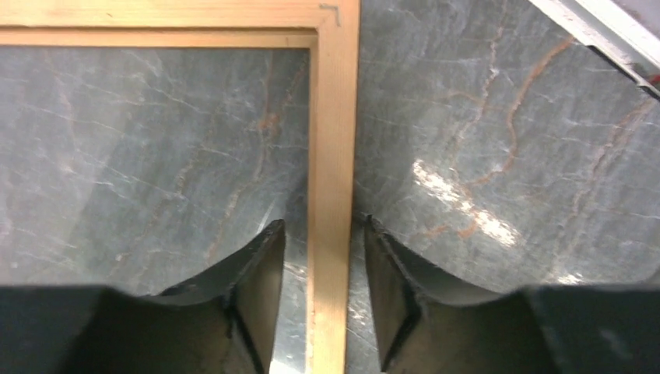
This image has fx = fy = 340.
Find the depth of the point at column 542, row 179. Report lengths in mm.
Close to 143 millimetres.
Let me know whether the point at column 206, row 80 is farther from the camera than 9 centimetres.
Yes
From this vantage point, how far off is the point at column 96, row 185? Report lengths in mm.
About 166 millimetres from the camera.
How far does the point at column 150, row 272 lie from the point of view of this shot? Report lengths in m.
Its depth is about 0.172 metres.
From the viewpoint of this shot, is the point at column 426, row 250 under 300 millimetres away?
Yes
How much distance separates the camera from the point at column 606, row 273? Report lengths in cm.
About 14.8 centimetres from the camera.
